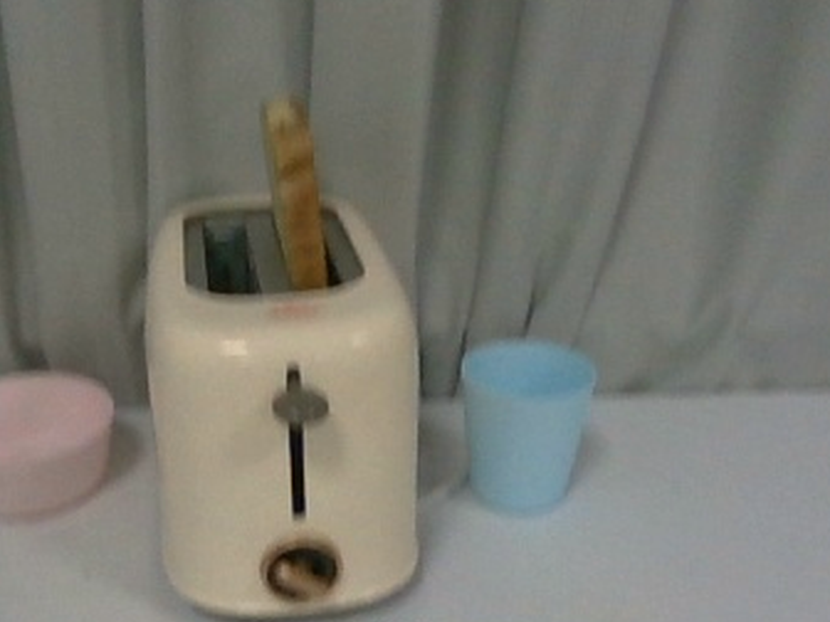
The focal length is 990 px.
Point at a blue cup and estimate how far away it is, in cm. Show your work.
Location: (524, 428)
Edges: (529, 341), (529, 512)
Size in the image = 512 - 341 = 171 px
Physical size ≈ 10.5 cm
Depth = focal length * physical size / size in the image = 990 * 10.5 / 171 = 60.8 cm
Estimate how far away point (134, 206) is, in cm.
61.6
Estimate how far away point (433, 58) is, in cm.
55.1
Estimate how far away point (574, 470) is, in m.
0.631
